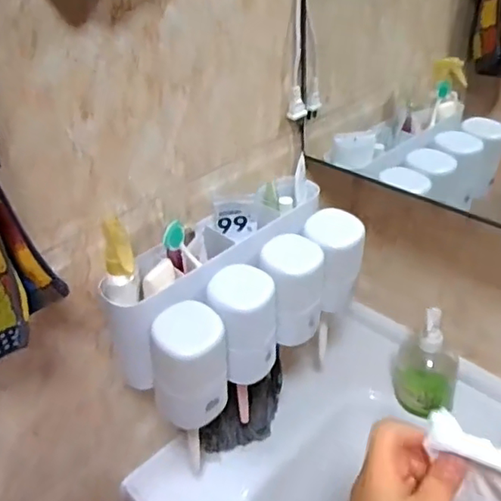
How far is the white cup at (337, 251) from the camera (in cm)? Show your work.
Opposite edges: (320, 209), (345, 309)
Actual size ~ 12.3 cm
Size in the image = sqrt((345 - 320)**2 + (309 - 209)**2) = 103 px
Focal length ~ 540 px
Depth = focal length * actual size / size in the image = 540 * 12.3 / 103 = 64.5 cm
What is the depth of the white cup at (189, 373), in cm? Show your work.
Opposite edges: (186, 300), (193, 430)
Actual size ~ 13.0 cm
Size in the image = sqrt((193 - 186)**2 + (430 - 300)**2) = 130 px
Depth = focal length * actual size / size in the image = 540 * 13.0 / 130 = 54.0 cm
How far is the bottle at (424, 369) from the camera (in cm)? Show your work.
Opposite edges: (426, 309), (425, 418)
Actual size ~ 15.2 cm
Size in the image = sqrt((426 - 425)**2 + (418 - 309)**2) = 109 px
Depth = focal length * actual size / size in the image = 540 * 15.2 / 109 = 75.3 cm
